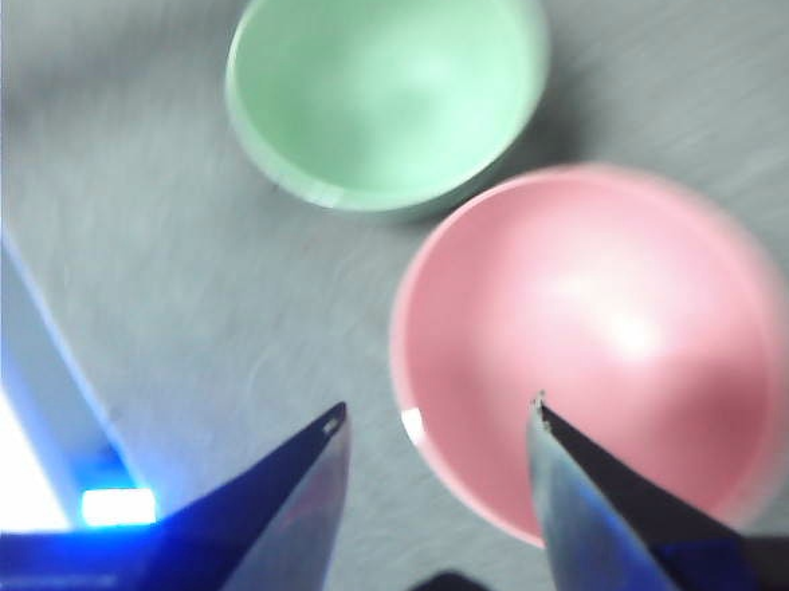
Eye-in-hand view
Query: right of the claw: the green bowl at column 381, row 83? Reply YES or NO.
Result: NO.
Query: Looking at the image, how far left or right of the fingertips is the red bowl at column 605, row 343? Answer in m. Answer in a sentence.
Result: Compared with the fingertips, the red bowl at column 605, row 343 sits off to the side by 0.083 m to the right.
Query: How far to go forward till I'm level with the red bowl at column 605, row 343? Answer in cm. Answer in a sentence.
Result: Along the gripper's pointing direction, the red bowl at column 605, row 343 lies ahead of the fingertips by 15.7 cm.
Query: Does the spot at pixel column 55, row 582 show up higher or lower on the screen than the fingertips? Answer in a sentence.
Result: In the picture, the spot at pixel column 55, row 582 appears lower than the fingertips.
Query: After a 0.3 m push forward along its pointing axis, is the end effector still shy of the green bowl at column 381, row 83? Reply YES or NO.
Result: NO.
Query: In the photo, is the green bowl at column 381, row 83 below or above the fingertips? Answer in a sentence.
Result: The green bowl at column 381, row 83 appears above the fingertips in the photo.
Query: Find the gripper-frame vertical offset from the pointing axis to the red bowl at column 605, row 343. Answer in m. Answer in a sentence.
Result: The gripper's vertical error to the red bowl at column 605, row 343, expressed in its own frame, is 0.056 m down.
